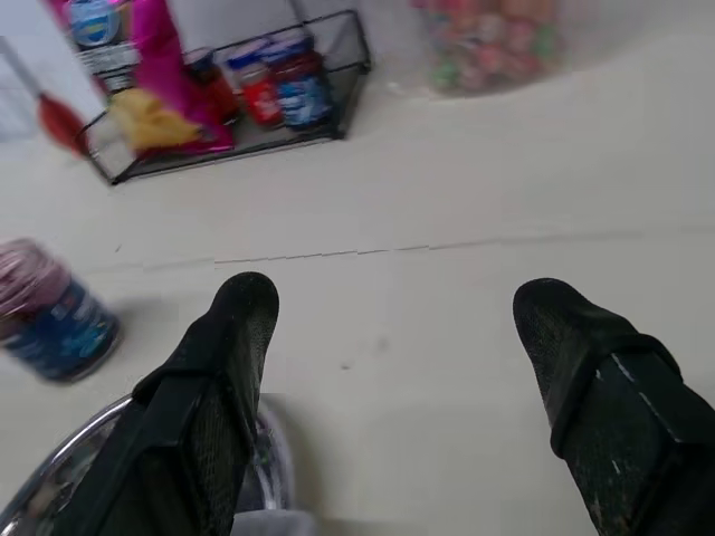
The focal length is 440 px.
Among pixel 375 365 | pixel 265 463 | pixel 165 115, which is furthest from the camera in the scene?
pixel 165 115

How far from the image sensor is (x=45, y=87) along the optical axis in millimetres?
570

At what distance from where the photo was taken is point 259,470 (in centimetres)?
17.6

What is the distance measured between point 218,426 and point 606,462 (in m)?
0.06

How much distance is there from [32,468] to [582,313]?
0.28m

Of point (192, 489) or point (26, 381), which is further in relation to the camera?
point (26, 381)

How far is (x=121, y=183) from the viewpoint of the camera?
1.684 feet

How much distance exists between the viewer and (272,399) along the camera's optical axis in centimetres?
21.4

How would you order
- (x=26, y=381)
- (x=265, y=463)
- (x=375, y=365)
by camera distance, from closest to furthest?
(x=265, y=463), (x=375, y=365), (x=26, y=381)

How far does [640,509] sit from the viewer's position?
0.202 ft

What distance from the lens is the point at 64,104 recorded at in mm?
588

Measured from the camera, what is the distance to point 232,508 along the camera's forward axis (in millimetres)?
73

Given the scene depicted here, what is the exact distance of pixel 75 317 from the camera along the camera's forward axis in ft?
0.86

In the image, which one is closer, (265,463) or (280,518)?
(280,518)

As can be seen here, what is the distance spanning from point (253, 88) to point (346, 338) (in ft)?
1.09

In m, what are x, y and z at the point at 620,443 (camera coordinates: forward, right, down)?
(0.065, 0.040, 0.026)

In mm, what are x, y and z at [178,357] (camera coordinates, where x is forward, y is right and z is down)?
(71, -28, 15)

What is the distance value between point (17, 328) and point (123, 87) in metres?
0.29

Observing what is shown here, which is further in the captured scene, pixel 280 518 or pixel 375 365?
pixel 375 365

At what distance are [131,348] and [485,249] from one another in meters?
0.23

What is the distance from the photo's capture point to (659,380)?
0.206 feet

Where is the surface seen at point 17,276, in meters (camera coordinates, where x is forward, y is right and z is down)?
(0.237, -0.185, 0.005)

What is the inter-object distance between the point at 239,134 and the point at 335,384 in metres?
0.38
